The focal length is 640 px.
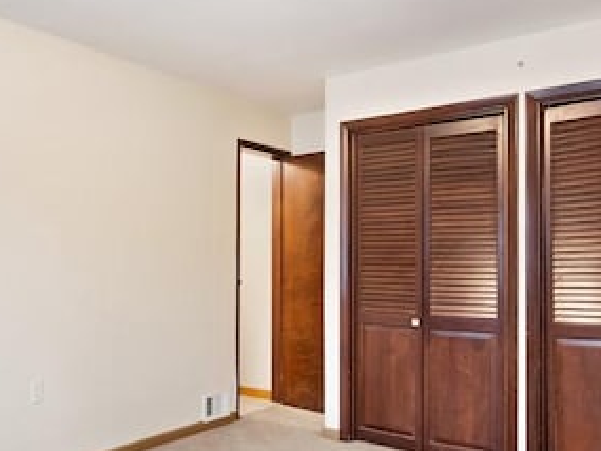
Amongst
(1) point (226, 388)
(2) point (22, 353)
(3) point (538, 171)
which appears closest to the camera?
(2) point (22, 353)

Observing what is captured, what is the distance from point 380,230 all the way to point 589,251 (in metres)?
1.13

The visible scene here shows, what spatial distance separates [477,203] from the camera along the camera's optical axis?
381 centimetres

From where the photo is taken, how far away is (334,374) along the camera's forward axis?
13.8 feet

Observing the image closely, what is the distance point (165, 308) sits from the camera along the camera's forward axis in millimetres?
3928

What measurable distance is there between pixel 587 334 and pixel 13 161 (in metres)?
3.04

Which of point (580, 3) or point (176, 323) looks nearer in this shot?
point (580, 3)

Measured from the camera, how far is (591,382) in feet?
11.4

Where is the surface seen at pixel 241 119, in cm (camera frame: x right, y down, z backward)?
(-45, -77, -470)

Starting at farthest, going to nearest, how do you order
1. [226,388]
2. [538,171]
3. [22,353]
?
[226,388] → [538,171] → [22,353]

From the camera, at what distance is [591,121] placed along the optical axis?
3.57 metres

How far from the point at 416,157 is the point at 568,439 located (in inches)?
68.7

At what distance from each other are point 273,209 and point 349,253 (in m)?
1.18

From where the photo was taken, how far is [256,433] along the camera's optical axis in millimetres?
4226

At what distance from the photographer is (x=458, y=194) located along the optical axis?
3.87 m

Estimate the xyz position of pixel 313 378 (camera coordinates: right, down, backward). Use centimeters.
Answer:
(8, 118, -494)

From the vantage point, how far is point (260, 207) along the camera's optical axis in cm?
560

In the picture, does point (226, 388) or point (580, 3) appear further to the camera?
point (226, 388)

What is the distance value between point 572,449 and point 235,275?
2269 mm

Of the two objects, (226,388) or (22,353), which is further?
(226,388)

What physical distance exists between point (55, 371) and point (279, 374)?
2289 millimetres

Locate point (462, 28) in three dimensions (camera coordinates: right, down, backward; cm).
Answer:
(80, -101, -355)

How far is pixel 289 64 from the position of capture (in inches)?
155
